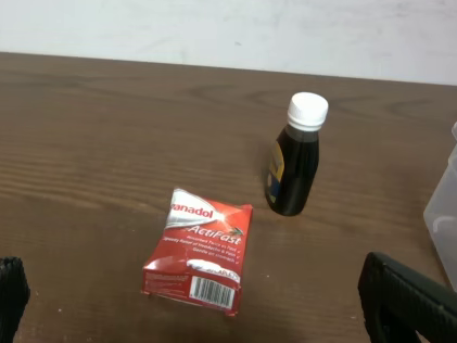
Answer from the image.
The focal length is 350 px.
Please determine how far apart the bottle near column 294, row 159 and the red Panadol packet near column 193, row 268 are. 122 mm
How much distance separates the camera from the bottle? 290 mm
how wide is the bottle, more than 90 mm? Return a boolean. false
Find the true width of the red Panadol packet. 60 mm
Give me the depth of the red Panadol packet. 241 mm
